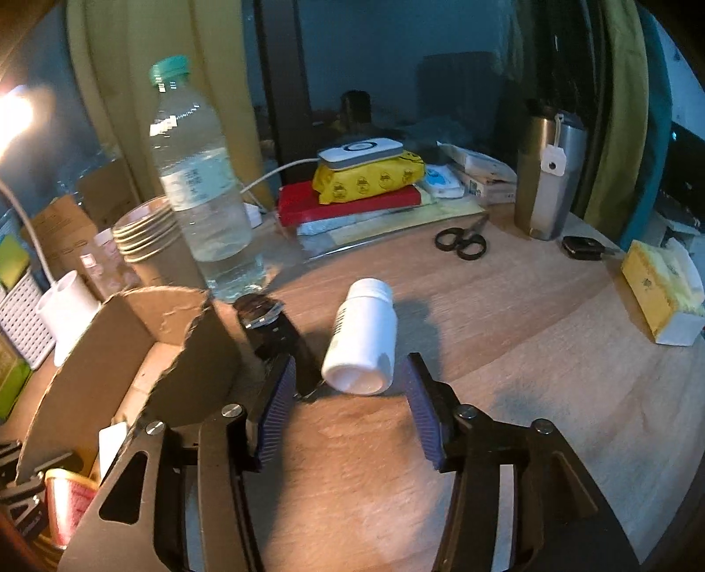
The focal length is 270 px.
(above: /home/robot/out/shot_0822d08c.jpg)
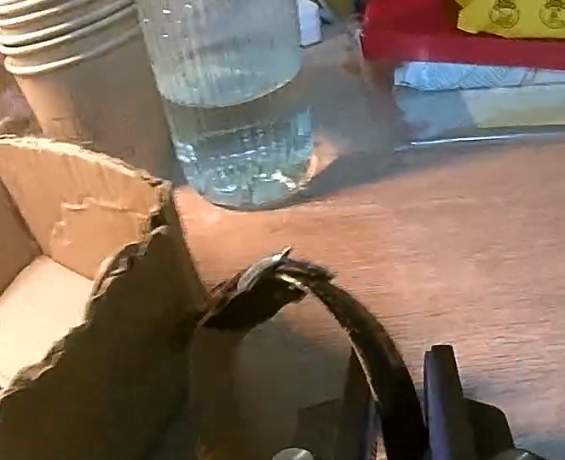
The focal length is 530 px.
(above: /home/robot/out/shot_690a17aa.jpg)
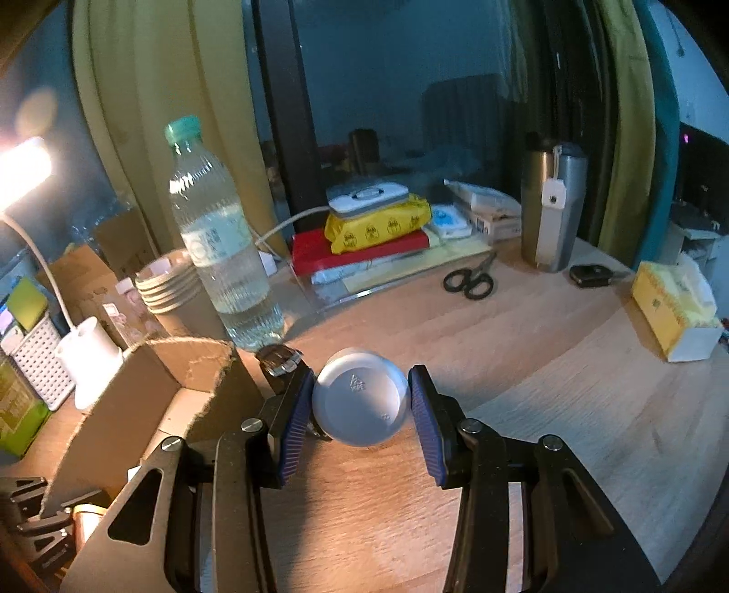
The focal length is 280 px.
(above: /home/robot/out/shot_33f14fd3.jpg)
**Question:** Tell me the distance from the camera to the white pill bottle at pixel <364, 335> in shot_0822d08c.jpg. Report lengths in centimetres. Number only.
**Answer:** 15.7

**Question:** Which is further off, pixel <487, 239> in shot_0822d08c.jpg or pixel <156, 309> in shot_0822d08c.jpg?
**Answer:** pixel <487, 239> in shot_0822d08c.jpg

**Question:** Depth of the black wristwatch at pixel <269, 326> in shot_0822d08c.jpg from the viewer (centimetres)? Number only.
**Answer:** 14.5

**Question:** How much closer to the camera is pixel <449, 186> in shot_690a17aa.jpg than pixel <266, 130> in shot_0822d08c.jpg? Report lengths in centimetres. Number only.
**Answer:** 19.8

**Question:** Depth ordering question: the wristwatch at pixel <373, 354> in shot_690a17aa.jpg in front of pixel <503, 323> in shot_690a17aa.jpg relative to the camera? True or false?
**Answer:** true

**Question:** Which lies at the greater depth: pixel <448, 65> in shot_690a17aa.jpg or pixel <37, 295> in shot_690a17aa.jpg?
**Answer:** pixel <448, 65> in shot_690a17aa.jpg

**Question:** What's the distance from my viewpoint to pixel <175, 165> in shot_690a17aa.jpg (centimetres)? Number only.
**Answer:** 25.9

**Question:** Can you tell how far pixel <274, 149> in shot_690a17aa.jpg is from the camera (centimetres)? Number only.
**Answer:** 22.2

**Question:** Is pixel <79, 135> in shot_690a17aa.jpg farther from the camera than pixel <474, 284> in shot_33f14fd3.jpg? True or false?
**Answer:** false

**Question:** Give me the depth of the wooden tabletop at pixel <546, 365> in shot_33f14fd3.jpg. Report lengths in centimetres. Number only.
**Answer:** 19.9

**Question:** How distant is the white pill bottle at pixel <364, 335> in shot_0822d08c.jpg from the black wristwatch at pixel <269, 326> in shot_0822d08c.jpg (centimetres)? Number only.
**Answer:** 5.5

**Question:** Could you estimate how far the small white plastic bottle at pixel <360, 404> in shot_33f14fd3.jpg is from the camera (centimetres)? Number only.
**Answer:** 11.0

